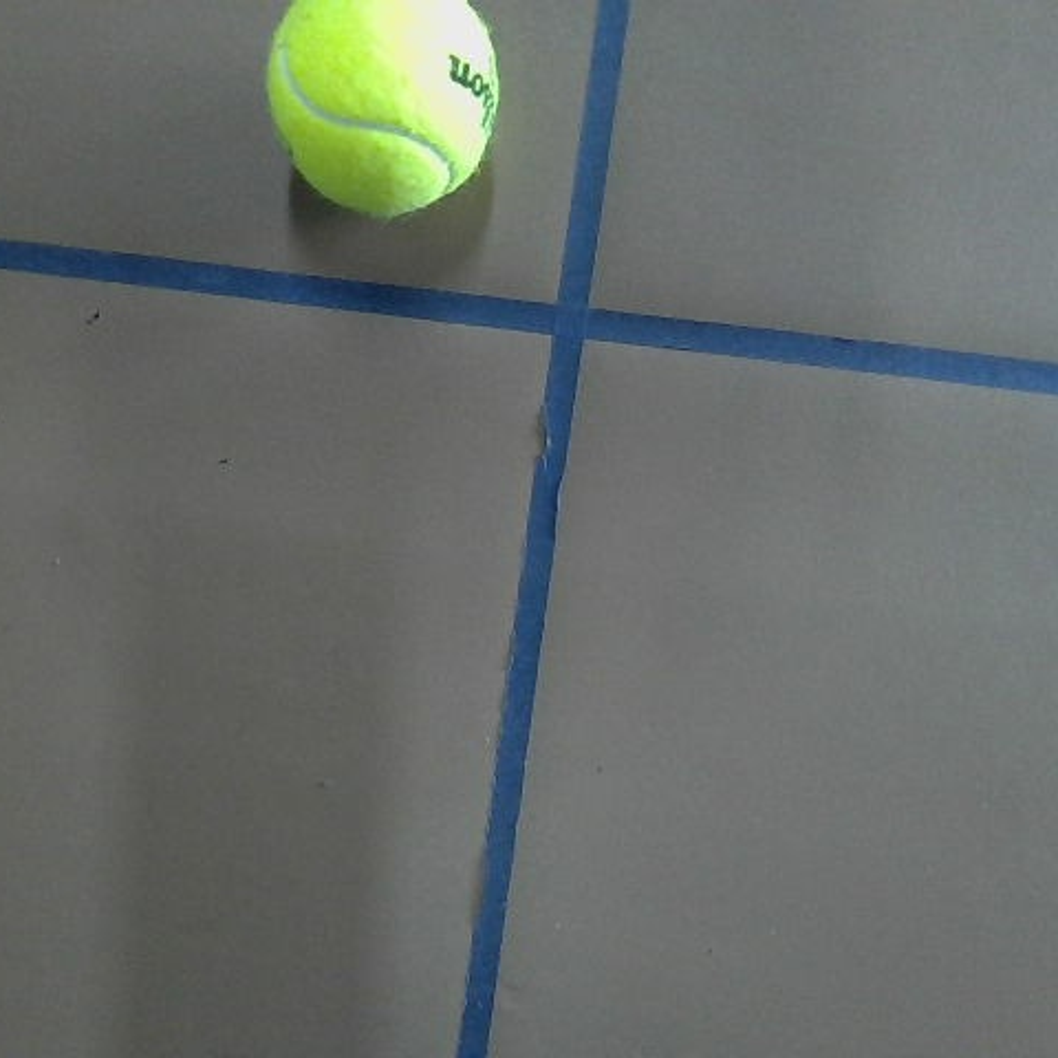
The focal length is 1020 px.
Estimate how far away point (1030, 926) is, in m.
0.337
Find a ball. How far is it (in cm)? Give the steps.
Position in the image: (382, 100)
Endpoints: (270, 109), (497, 109)
Span in the image = 497 − 270 = 227 px
Actual span ≈ 6.4 cm
Depth = focal length × actual span ÷ span in the image = 1020 × 6.4 ÷ 227 = 28.8 cm
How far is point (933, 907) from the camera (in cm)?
33.9
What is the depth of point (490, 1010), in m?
0.349
